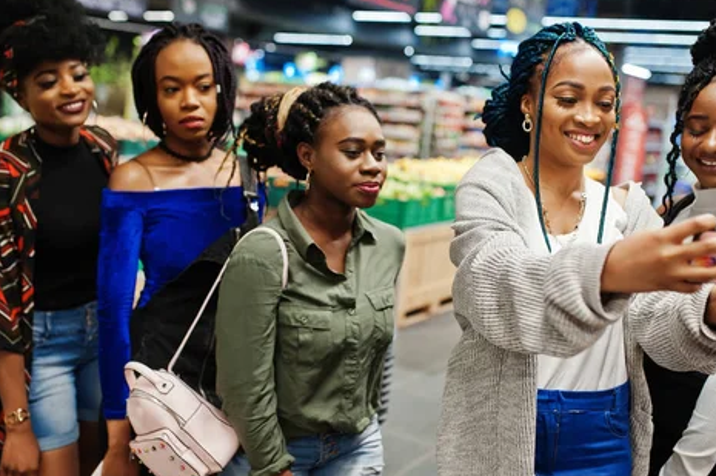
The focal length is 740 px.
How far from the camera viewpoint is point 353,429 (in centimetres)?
169

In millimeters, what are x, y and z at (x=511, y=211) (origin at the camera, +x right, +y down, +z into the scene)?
(271, -46, 1312)

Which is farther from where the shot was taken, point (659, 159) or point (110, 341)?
point (659, 159)

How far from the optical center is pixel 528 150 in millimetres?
1511

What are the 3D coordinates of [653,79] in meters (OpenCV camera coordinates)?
(12.63, -6.77, 32.04)

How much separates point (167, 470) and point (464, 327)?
2.55 ft

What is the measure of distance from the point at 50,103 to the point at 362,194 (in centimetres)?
96

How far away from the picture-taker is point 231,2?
15.9 metres

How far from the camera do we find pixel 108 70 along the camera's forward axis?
16.7m

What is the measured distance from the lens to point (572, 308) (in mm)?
973

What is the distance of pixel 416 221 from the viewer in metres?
6.53

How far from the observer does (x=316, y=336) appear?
5.28 ft

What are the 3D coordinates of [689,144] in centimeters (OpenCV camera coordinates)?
(72, -20, 162)

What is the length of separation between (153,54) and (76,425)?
1.04 metres

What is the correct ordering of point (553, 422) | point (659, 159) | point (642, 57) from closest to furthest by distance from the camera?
point (553, 422) < point (659, 159) < point (642, 57)

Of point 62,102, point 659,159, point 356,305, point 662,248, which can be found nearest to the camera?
point 662,248

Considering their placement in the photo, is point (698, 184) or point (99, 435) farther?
point (99, 435)

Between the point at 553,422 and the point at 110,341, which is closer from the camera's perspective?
the point at 553,422

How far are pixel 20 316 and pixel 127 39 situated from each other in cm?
1889

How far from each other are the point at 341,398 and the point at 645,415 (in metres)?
0.64

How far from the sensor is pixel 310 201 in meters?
1.75

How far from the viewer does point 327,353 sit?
162cm

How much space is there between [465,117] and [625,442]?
45.3 ft
